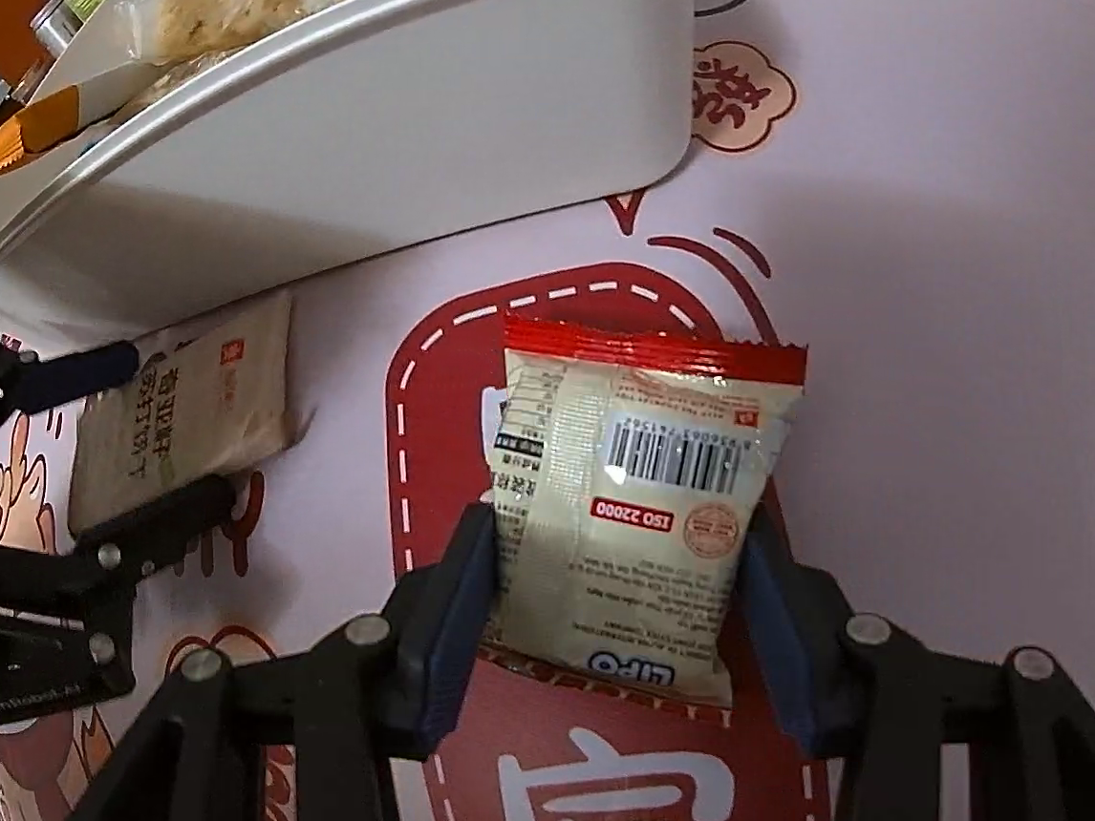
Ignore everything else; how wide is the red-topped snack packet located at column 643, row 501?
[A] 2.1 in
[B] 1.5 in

[A] 2.1 in

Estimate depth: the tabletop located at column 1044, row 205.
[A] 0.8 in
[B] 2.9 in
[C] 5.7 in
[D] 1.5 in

[C] 5.7 in

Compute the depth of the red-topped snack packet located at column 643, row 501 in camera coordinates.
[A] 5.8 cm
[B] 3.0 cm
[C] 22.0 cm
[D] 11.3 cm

[D] 11.3 cm

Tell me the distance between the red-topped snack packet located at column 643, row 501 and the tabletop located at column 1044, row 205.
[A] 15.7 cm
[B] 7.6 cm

[A] 15.7 cm

